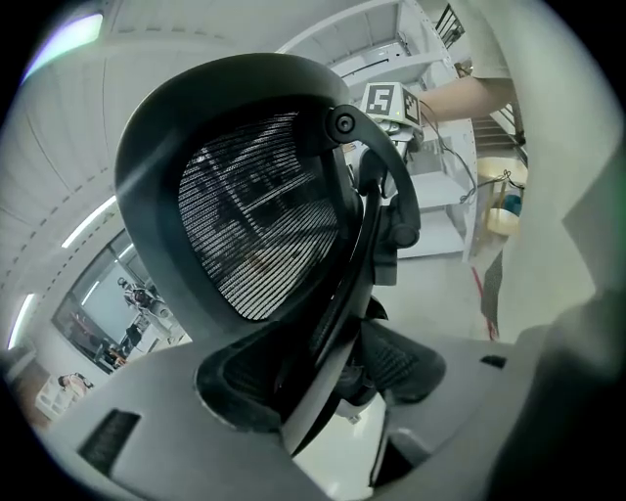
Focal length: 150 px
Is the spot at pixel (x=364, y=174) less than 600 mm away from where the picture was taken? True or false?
True.
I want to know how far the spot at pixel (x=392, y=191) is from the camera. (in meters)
0.238 m.
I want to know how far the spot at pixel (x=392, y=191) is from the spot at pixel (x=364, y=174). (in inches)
2.6 in.
